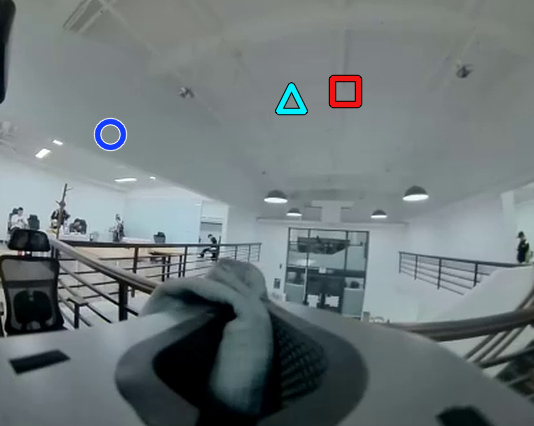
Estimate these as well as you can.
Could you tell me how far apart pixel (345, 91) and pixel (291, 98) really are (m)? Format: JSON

{"estimate_m": 0.89}

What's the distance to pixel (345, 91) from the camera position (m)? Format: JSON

{"estimate_m": 2.73}

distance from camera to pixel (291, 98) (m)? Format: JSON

{"estimate_m": 2.95}

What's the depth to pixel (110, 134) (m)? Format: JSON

{"estimate_m": 2.07}

